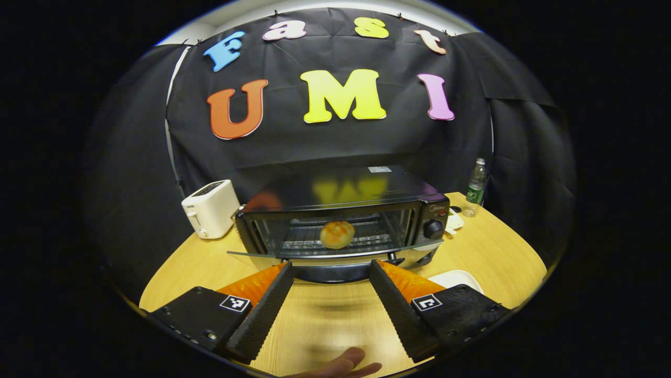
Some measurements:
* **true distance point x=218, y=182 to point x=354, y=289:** 57.8 centimeters
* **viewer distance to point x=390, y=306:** 8.1 centimeters
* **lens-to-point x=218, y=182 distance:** 50.8 centimeters
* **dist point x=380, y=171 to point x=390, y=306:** 30.4 centimeters
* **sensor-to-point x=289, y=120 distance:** 57.5 centimeters
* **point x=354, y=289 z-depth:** 26.1 centimeters
